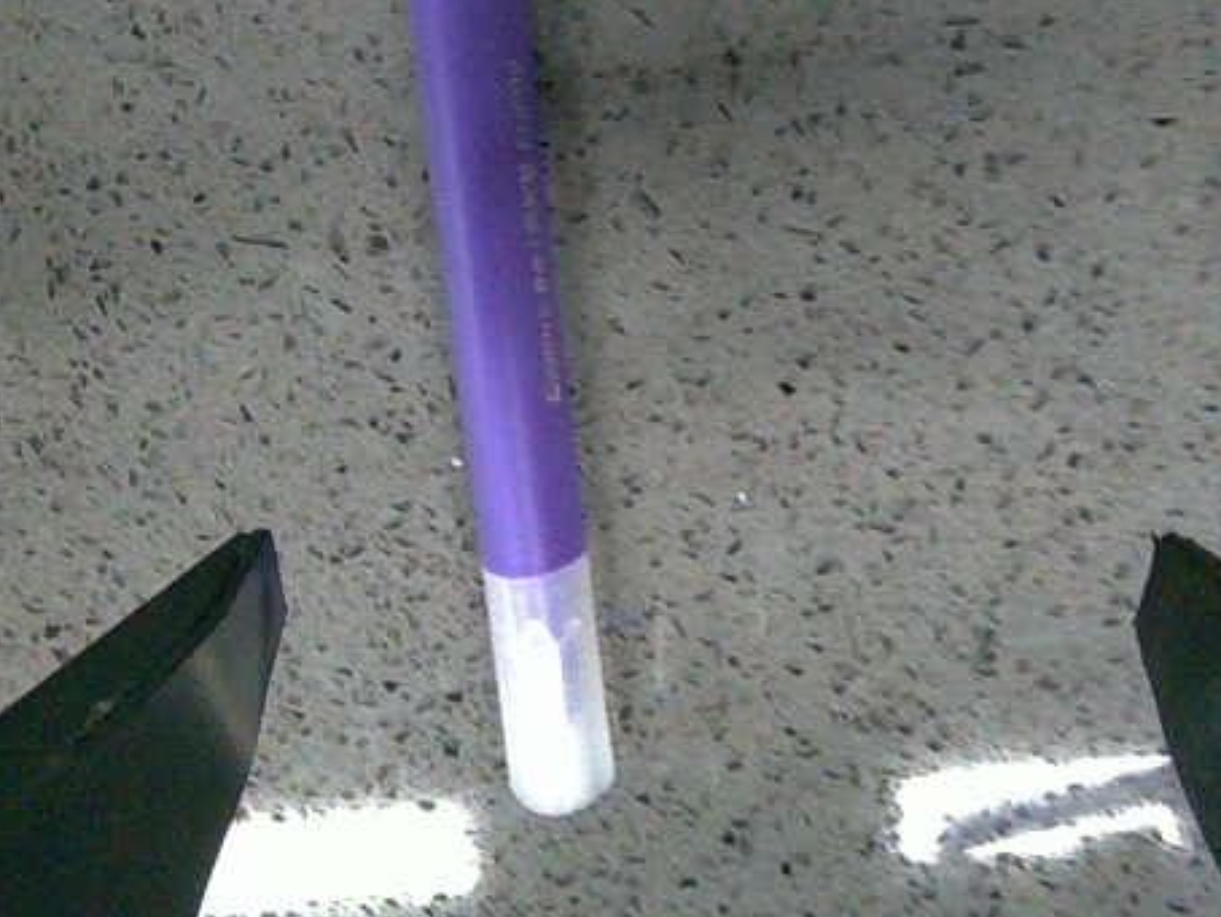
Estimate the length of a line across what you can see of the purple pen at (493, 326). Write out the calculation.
Actual span ≈ 1.4 cm
Endpoints: (452, 332), (559, 318)
Span in pixels = sqrt((559 - 452)^2 + (332 - 318)^2) = 108 px
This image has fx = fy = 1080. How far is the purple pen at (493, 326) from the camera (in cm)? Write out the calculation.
Distance from the camera = focal length * actual span / span in pixels = 1080 * 1.4 / 108 = 14.0 cm
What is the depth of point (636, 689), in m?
0.16
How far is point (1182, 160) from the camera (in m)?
0.14
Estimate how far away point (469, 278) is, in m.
0.14
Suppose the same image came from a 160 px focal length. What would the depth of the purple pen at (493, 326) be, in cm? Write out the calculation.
Distance from the camera = focal length * actual span / span in pixels = 160 * 1.4 / 108 = 2.1 cm
